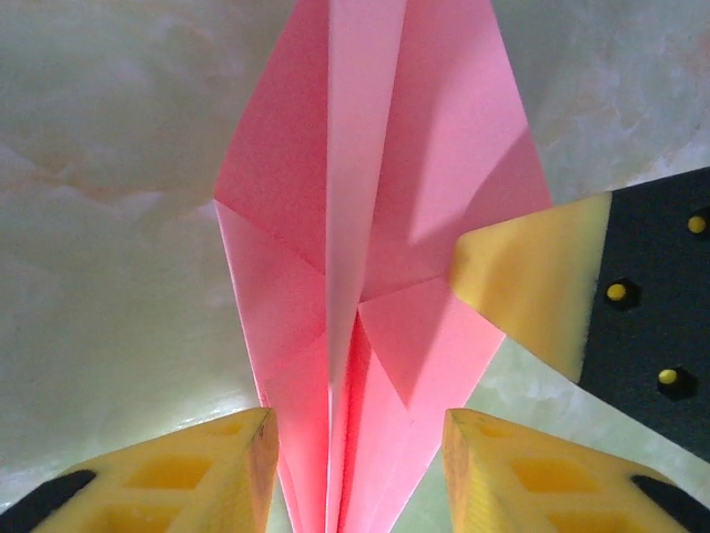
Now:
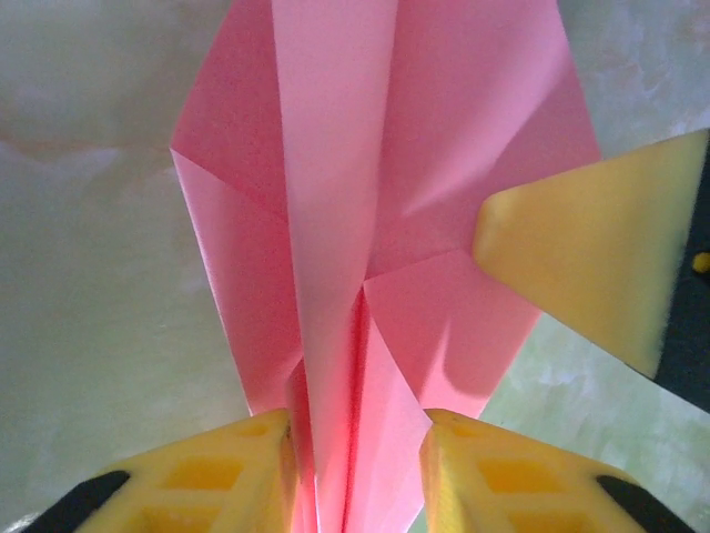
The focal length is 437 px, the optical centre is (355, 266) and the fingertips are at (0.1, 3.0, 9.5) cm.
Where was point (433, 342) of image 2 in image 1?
[418, 357]
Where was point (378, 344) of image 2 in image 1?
[371, 358]
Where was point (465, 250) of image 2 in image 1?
[443, 279]
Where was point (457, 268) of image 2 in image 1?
[437, 293]
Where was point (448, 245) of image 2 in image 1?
[429, 275]
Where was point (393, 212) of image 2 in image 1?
[383, 247]
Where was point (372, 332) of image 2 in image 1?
[365, 347]
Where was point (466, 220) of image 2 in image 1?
[444, 254]
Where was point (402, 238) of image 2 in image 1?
[391, 268]
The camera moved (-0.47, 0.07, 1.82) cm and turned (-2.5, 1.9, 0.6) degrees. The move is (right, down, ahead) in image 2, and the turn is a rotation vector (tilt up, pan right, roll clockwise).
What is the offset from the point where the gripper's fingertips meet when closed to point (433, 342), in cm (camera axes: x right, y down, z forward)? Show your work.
Match in image 1: (418, 357)
Lens distortion: small
Without the rotation = (418, 357) rotated by (2.5, -1.9, -0.6) degrees = (404, 336)
Shift in x = 404 - 433 = -29 px
Pixels from centre = 404 - 355 = 49 px
Depth = (focal length · move right - pixels from centre · move ahead) / shift = (437 · (-0.47) - 49 · 1.82) / (-29) = (-205.39 - 89.18) / (-29) = -294.57 / (-29) = 10.2 cm
Right of the camera = (x - centre x) · depth / focal length = (433 - 355) · 10.2 / 437 = 1.8 cm
Down from the camera = (y - centre y) · depth / focal length = (342 - 266) · 10.2 / 437 = 1.8 cm
Offset = (right, down, depth) - fingertips = (1.8, 1.8, 10.2) - (0.1, 3.0, 9.5) = (1.7, -1.2, 0.7) cm
Between the fingers? maybe
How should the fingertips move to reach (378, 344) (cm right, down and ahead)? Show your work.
Match in image 1: (371, 358)
Lens distortion: small
Without the rotation = (371, 358) rotated by (2.5, -1.9, -0.6) degrees = (357, 338)
Shift in x = 357 - 378 = -21 px
Pixels from centre = 357 - 355 = 2 px
Depth = (focal length · move right - pixels from centre · move ahead) / shift = (437 · (-0.47) - 2 · 1.82) / (-21) = (-205.39 - 3.64) / (-21) = -209.03 / (-21) = 10.0 cm
Right of the camera = (x - centre x) · depth / focal length = (378 - 355) · 10.0 / 437 = 0.5 cm
Down from the camera = (y - centre y) · depth / focal length = (344 - 266) · 10.0 / 437 = 1.8 cm
Offset = (right, down, depth) - fingertips = (0.5, 1.8, 10.0) - (0.1, 3.0, 9.5) = (0.4, -1.2, 0.5) cm
Between the fingers? maybe
